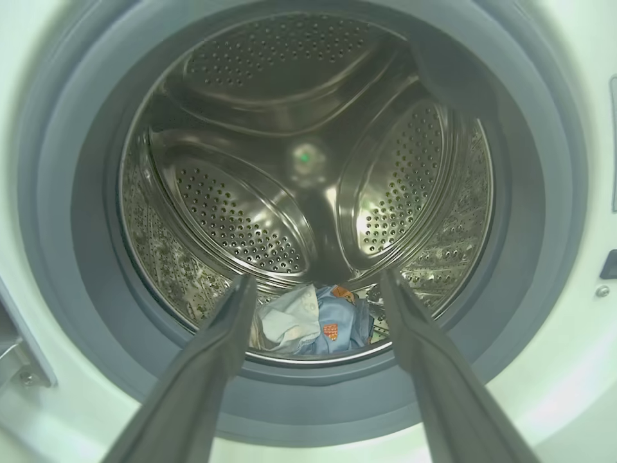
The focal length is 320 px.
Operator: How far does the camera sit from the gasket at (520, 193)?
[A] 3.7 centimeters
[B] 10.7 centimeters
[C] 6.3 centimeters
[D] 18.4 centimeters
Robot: [D] 18.4 centimeters
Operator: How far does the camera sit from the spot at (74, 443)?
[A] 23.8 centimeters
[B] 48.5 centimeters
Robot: [A] 23.8 centimeters
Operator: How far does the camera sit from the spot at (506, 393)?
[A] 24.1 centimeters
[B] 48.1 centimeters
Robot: [A] 24.1 centimeters
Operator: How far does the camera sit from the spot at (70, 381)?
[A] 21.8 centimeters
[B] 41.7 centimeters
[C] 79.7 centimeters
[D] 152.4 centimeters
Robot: [A] 21.8 centimeters
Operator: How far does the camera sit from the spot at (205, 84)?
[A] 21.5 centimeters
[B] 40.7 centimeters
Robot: [B] 40.7 centimeters
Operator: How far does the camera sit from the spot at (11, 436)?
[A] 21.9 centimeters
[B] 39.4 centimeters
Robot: [A] 21.9 centimeters
